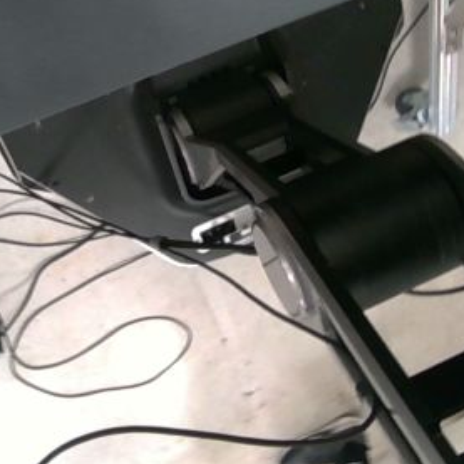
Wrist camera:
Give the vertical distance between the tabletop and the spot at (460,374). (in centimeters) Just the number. 0.0
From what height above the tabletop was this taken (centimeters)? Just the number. 21.5
